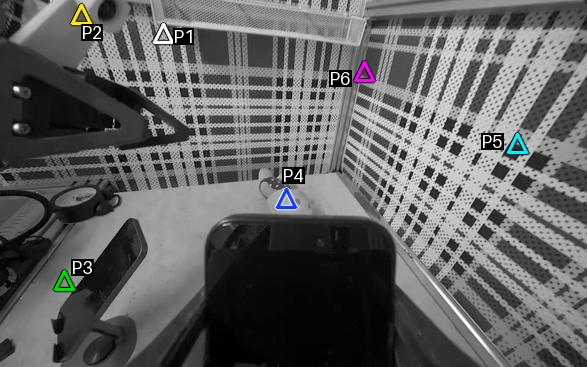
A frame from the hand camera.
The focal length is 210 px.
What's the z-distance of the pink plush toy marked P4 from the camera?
0.471 metres
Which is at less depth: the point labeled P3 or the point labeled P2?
the point labeled P2
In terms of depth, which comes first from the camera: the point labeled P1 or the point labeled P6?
the point labeled P1
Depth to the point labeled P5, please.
0.310 metres
